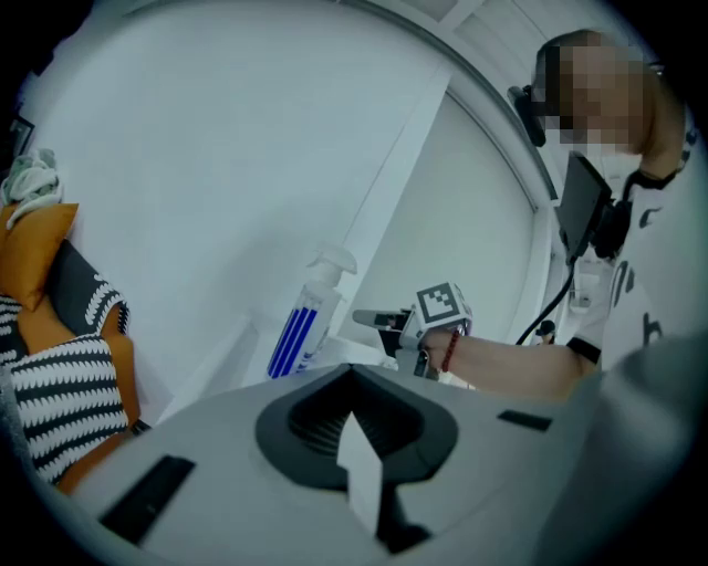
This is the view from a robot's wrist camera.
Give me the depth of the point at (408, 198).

It's about 664 mm away.

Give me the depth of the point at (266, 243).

It's about 376 mm away.

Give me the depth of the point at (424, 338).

It's about 232 mm away.

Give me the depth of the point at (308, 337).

It's about 232 mm away.

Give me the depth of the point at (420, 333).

It's about 225 mm away.

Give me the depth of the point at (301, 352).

It's about 231 mm away.

